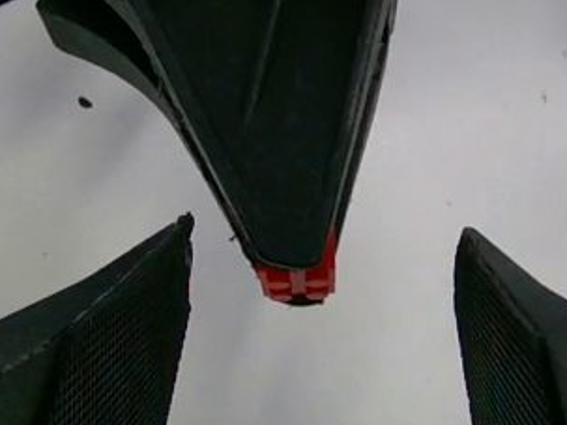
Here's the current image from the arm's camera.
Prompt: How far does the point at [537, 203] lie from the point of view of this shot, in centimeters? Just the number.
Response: 48.0

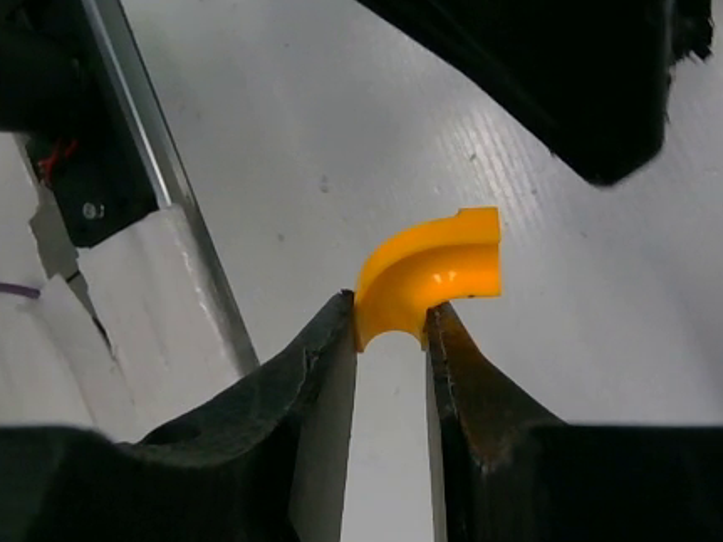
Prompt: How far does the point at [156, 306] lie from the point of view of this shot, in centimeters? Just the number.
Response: 41.2

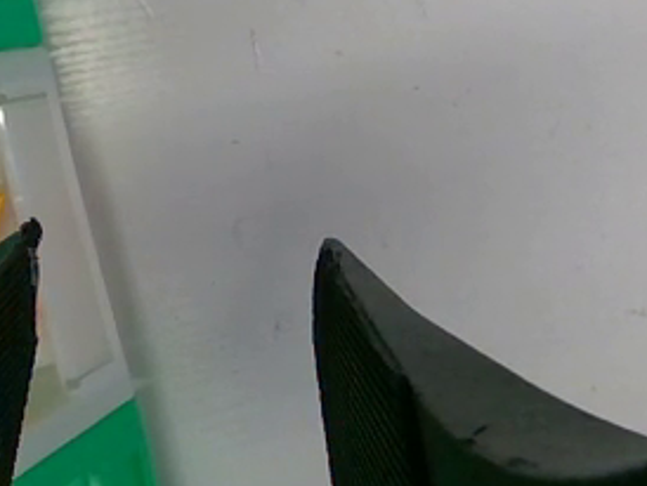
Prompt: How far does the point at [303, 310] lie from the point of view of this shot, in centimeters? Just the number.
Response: 35.2

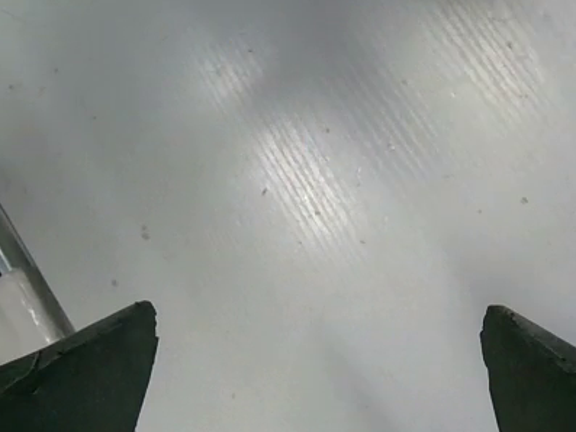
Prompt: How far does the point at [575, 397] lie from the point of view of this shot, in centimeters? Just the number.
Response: 8.5

